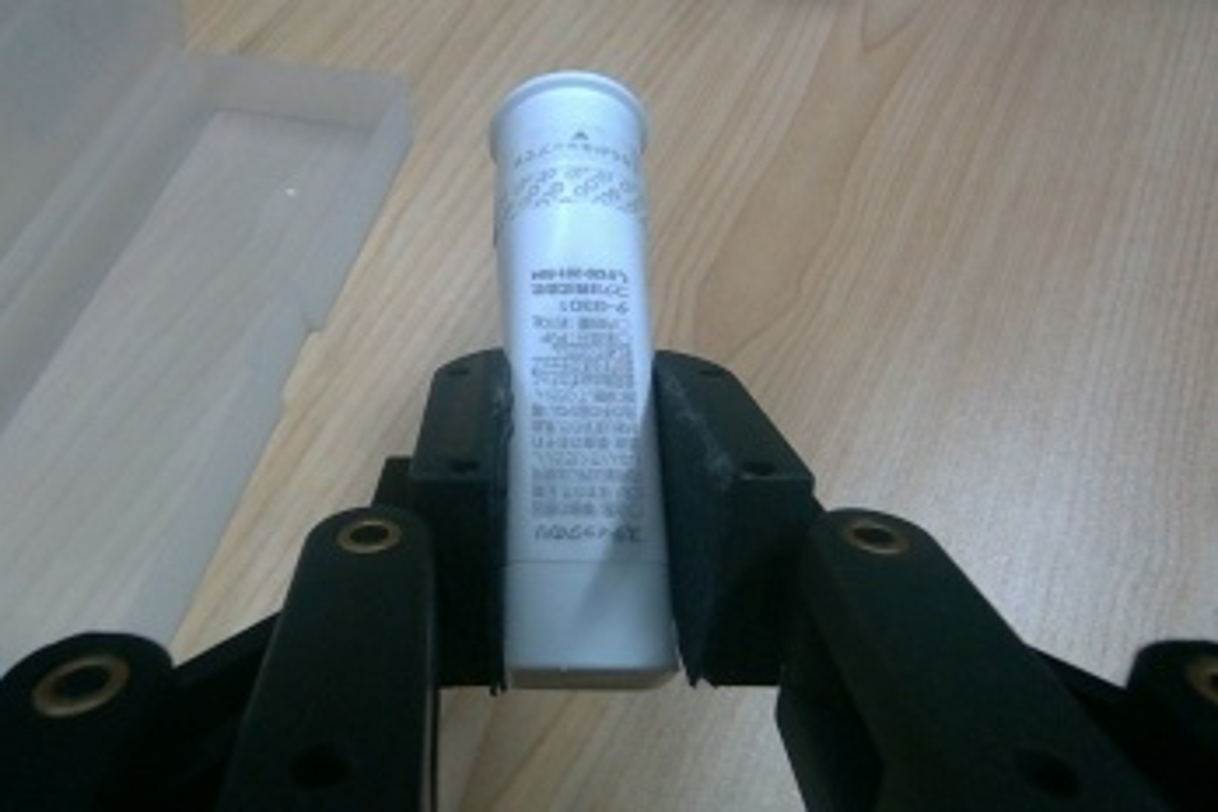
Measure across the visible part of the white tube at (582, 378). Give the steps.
Actual size ~ 1.8 cm
Edges: (513, 379), (653, 377)
Size in pixels = sqrt((653 - 513)**2 + (379 - 377)**2) = 140 px
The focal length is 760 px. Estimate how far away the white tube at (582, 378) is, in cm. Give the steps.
Depth = focal length * actual size / size in pixels = 760 * 1.8 / 140 = 9.8 cm
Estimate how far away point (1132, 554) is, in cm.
15.5
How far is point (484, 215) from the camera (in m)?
0.210
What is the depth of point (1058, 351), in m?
0.178
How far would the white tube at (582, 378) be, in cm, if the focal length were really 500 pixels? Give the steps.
Depth = focal length * actual size / size in pixels = 500 * 1.8 / 140 = 6.4 cm
